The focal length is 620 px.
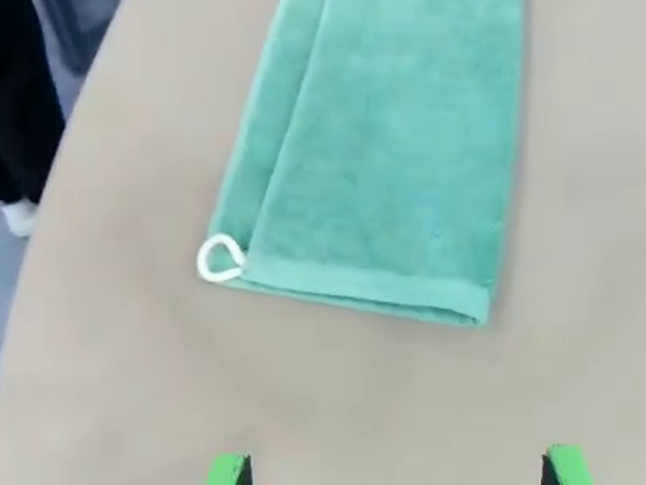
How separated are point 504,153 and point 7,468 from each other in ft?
1.30

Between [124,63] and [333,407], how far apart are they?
1.002ft

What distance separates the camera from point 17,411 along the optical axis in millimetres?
360

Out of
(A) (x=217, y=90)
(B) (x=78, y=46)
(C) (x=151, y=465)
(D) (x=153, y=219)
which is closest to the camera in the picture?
(C) (x=151, y=465)

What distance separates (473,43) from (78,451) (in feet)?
1.32

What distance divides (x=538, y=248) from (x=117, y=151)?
0.984ft

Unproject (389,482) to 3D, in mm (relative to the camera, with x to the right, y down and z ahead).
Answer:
(37, 140, 339)

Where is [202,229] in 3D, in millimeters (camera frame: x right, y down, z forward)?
(-79, -9, 401)

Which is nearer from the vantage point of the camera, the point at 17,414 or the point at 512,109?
the point at 17,414

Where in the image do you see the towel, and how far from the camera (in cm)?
[373,117], 42.6 cm

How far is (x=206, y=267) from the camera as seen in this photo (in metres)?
0.39

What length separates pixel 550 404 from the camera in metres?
0.35

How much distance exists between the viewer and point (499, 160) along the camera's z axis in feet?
1.35

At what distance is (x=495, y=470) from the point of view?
338 mm

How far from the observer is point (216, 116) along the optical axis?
433mm

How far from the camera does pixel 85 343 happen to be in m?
0.38

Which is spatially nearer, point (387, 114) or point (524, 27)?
point (387, 114)

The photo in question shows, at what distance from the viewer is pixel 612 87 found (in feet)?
1.43
